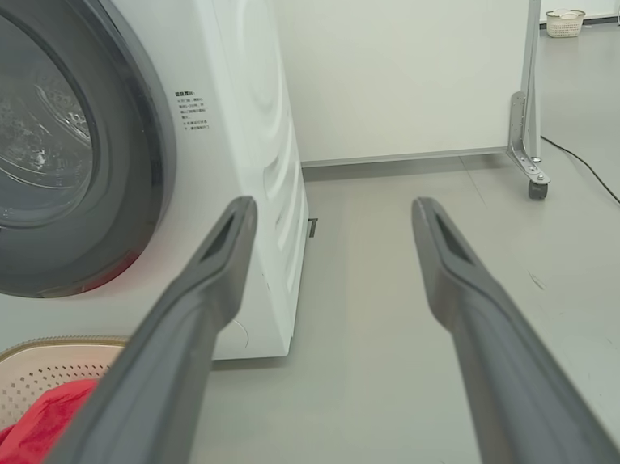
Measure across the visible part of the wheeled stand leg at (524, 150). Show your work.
Real size ~ 27.7 cm
Edge pixels: (510, 101), (538, 199)
Apparent size = sqrt((538 - 510)**2 + (199 - 101)**2) = 102 px
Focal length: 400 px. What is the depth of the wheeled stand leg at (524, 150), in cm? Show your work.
Depth = focal length * real size / apparent size = 400 * 27.7 / 102 = 108.6 cm
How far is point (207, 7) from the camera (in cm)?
41.7
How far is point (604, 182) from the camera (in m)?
1.018
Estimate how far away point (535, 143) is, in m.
1.095
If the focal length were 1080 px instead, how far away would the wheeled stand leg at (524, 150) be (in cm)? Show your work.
Depth = focal length * real size / apparent size = 1080 * 27.7 / 102 = 293.3 cm
